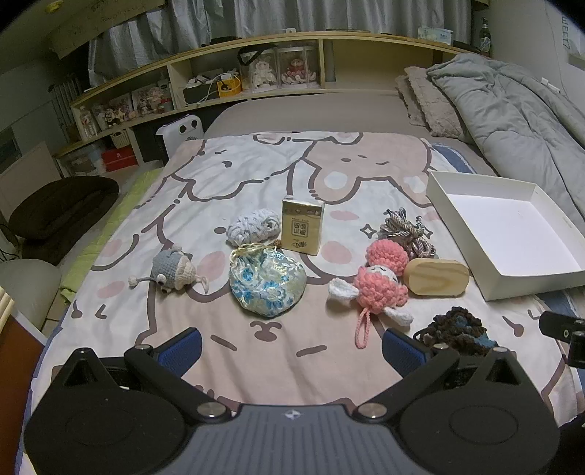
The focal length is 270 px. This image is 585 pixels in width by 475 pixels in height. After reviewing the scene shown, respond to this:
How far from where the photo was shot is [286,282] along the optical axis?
1.047 ft

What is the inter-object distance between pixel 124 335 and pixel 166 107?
1269mm

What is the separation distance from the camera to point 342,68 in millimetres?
1134

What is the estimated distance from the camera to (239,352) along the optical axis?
10.88 inches

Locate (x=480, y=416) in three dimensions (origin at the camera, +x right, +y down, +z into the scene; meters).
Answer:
(0.046, 0.037, 0.048)

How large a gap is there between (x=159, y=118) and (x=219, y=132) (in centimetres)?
64.2

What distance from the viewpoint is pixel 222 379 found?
0.844 ft

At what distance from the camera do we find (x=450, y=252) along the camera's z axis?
0.369m

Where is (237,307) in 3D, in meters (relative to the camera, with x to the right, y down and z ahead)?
(-0.066, 0.048, 0.319)

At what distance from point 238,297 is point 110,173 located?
5.163ft

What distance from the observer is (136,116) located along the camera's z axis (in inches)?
45.40

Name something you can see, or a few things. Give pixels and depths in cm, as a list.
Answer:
- cartoon-print bedspread [255, 175]: 55.3 cm
- pink crochet doll [380, 285]: 28.5 cm
- grey crochet mouse [171, 272]: 31.8 cm
- floral pouch [266, 281]: 31.3 cm
- small carton [303, 227]: 36.1 cm
- wooden block [437, 275]: 30.7 cm

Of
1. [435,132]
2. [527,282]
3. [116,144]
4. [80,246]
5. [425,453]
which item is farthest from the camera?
[116,144]

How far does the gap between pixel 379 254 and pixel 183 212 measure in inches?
13.81

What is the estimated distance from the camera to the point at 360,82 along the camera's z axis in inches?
44.84

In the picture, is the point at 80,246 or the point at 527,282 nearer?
the point at 527,282

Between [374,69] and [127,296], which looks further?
[374,69]

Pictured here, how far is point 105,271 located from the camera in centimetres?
35.9
